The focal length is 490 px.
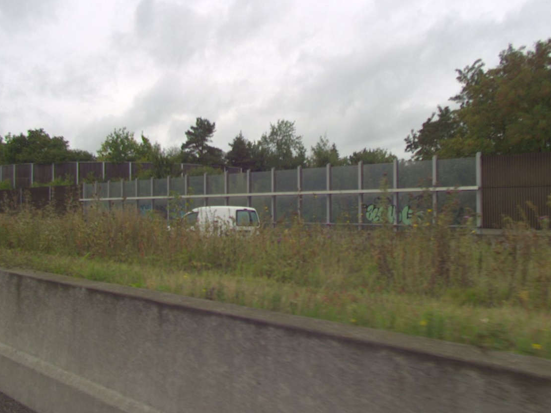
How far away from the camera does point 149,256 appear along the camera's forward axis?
645cm

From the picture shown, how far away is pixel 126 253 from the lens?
250 inches

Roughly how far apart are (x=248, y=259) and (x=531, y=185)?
19346 millimetres

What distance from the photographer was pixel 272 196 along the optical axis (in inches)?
1168

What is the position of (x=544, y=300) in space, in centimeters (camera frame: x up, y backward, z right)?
(-62, -342, 181)

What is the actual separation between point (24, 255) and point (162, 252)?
218 cm

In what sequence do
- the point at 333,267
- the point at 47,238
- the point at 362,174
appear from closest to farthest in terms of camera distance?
the point at 333,267
the point at 47,238
the point at 362,174

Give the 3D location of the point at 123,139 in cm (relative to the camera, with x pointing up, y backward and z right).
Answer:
(1007, -7561, -2378)

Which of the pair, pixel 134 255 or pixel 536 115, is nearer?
pixel 134 255

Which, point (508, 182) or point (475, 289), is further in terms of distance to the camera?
point (508, 182)

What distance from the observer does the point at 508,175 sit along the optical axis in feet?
71.5

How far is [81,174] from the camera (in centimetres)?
7392

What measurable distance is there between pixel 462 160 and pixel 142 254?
29640mm

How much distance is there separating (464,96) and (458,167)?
33.7ft

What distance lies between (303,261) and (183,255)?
160 centimetres

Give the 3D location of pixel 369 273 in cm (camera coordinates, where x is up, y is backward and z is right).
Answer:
(-58, -447, 84)

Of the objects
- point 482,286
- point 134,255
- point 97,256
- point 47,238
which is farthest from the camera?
point 47,238

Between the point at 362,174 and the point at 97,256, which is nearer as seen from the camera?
the point at 97,256

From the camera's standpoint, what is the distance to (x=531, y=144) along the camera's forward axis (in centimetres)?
2793

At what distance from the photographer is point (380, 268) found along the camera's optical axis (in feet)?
14.4

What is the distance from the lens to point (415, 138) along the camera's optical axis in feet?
141

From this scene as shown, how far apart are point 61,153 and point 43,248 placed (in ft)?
241

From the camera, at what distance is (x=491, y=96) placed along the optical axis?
3178cm
